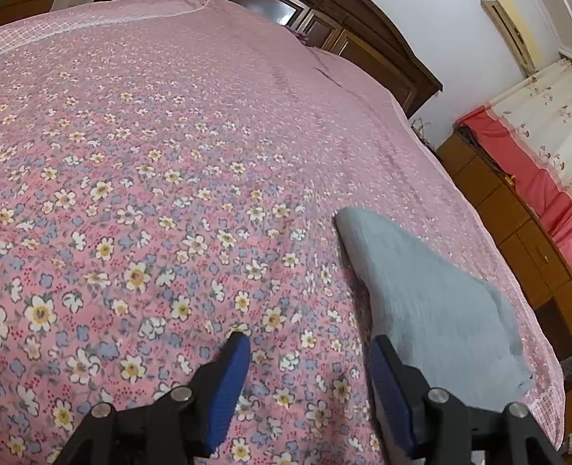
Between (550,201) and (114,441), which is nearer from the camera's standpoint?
(114,441)

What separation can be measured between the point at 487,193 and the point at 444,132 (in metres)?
0.814

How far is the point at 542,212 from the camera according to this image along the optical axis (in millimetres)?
1606

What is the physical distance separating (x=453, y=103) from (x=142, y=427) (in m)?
2.983

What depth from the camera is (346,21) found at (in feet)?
5.383

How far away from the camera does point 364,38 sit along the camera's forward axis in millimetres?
1745

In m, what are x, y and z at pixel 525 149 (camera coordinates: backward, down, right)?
(-1.829, -0.816, 2.044)

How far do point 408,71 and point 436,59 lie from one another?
0.336 metres

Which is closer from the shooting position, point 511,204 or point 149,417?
point 149,417

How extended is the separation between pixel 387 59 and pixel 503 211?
150.9 cm

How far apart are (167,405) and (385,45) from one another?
2.393 meters

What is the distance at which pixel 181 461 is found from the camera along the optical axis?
5.0cm

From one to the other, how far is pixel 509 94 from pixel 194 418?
10.777 feet

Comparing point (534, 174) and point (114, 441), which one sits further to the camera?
point (534, 174)

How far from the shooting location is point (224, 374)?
0.090 m

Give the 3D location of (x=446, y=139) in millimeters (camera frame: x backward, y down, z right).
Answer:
(-2535, -995, 1591)

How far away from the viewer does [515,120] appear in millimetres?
1936

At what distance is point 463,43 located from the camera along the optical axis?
5.743ft

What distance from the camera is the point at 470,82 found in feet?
6.698

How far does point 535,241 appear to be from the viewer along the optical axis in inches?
62.03

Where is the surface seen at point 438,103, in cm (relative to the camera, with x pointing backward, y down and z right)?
(-224.1, -123.6, 136.4)
